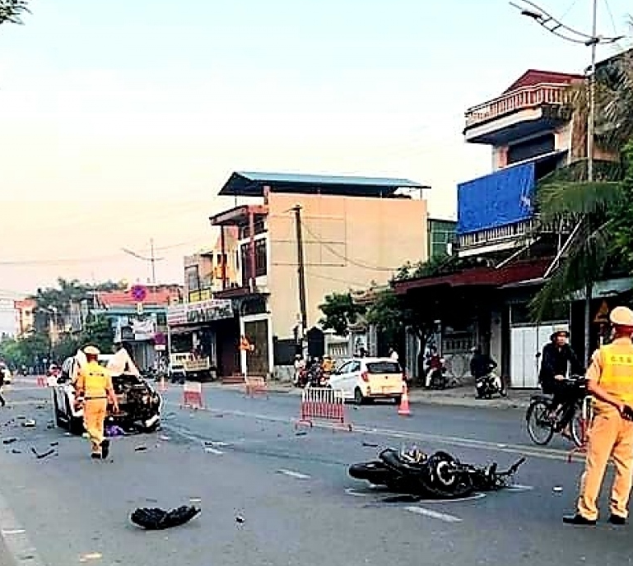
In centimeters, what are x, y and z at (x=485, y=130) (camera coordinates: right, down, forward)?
(595, -538, 3801)

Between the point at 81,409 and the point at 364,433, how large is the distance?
538 cm

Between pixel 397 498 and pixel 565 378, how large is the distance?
6824 mm

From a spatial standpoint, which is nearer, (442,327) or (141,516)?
(141,516)

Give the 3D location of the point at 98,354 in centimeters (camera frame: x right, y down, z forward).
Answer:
(-355, 117, 1699)

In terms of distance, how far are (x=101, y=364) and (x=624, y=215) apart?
44.1 feet

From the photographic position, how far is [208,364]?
72475mm

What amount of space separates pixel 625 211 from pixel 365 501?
52.3 feet

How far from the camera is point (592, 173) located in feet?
90.8

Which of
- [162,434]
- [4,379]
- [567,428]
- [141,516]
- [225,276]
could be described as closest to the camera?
[141,516]

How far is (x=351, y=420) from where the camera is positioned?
80.9 ft

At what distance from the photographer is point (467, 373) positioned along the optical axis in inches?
1668

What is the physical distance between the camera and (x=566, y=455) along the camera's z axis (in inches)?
595

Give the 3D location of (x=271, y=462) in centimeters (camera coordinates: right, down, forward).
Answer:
(-66, 265, 1541)

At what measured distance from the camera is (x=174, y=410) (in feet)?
98.7

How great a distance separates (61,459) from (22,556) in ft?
27.5

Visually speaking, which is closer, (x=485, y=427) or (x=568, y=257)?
(x=485, y=427)

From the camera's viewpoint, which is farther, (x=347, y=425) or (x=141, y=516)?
(x=347, y=425)

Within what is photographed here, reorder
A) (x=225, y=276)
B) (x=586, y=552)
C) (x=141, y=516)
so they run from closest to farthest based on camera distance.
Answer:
(x=586, y=552) < (x=141, y=516) < (x=225, y=276)

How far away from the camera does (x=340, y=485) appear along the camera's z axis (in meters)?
12.4

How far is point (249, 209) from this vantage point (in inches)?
2534

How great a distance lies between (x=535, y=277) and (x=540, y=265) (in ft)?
1.43

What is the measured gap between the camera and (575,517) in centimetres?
935
